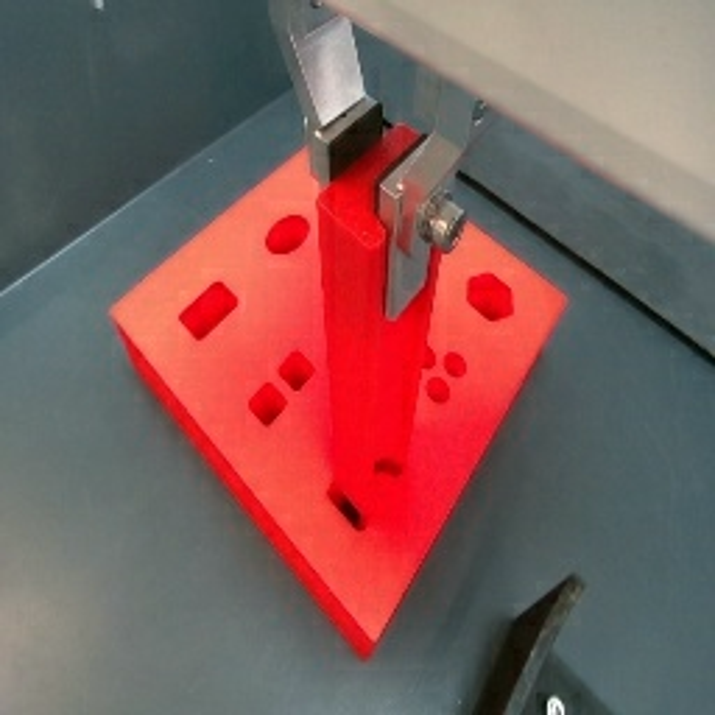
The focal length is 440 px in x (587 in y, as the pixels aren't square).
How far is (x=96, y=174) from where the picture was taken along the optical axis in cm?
37.5

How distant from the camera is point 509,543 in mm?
283

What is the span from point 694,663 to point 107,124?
0.514 metres

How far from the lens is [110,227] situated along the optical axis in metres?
0.388

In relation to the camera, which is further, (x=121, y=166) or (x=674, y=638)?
(x=121, y=166)

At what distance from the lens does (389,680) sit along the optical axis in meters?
0.244

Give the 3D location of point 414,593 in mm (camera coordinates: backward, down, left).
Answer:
(-266, 109, -40)

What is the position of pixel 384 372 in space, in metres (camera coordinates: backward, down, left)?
(-0.166, 0.004, -0.013)

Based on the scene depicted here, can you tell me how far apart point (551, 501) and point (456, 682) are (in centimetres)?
11.4

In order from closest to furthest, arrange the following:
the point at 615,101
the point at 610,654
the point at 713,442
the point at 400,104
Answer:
the point at 615,101 < the point at 610,654 < the point at 713,442 < the point at 400,104

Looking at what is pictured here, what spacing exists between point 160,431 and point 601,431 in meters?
0.322

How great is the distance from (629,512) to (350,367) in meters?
0.247

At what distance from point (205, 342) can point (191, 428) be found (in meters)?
0.042

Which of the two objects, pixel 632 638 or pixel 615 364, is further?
pixel 615 364

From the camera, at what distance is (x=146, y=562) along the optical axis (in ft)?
0.865

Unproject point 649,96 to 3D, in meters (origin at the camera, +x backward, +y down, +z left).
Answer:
(-0.061, -0.028, -0.042)

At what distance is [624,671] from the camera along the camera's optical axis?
0.831 ft

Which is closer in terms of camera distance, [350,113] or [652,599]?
[350,113]

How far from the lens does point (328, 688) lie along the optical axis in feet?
0.789

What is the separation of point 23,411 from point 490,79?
347mm

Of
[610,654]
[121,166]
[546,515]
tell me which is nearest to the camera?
[610,654]

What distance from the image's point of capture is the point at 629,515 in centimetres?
29.6

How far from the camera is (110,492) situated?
28.1 cm
